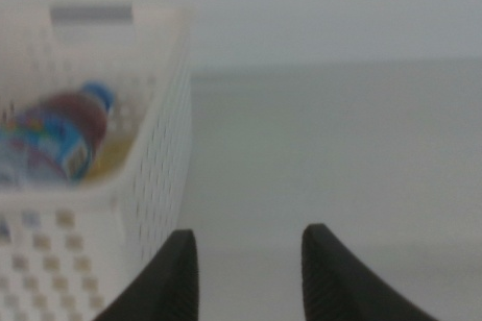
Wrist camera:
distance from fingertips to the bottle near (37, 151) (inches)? Close to 10.0 inches.
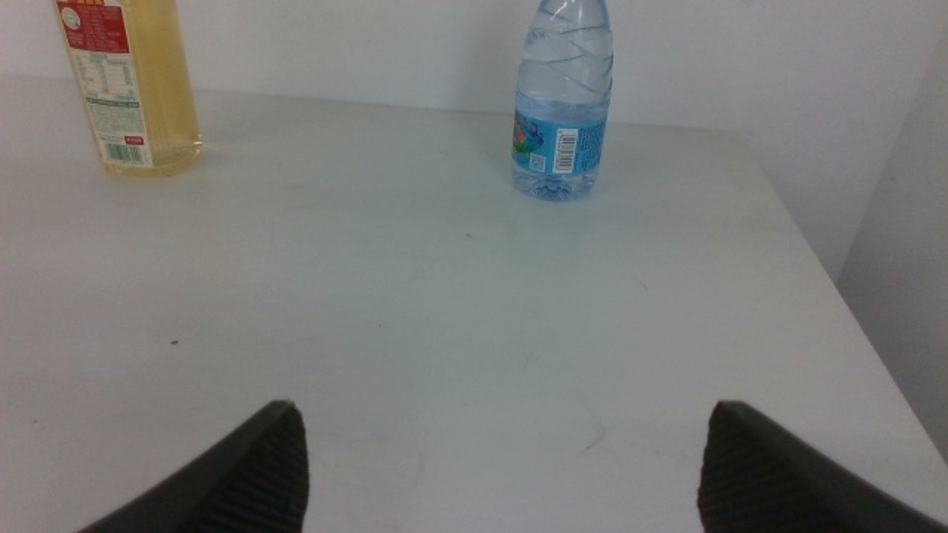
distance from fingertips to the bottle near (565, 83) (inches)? Close to 14.2 inches.
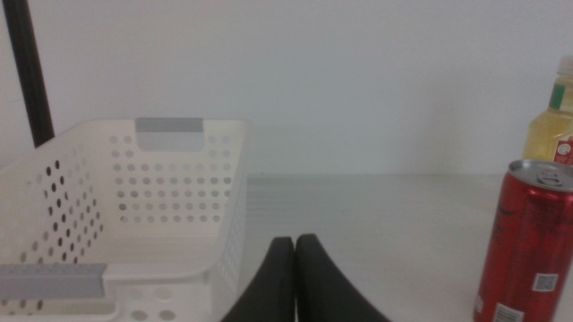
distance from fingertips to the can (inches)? Close to 8.9 inches.
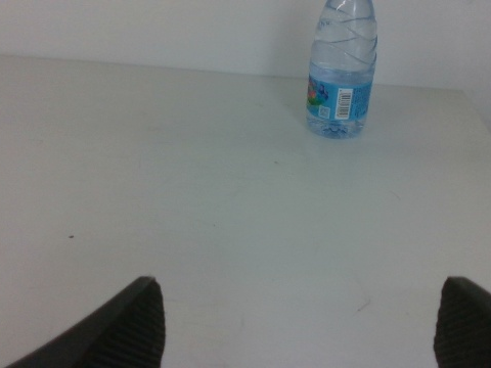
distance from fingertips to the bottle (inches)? Close to 14.2 inches.
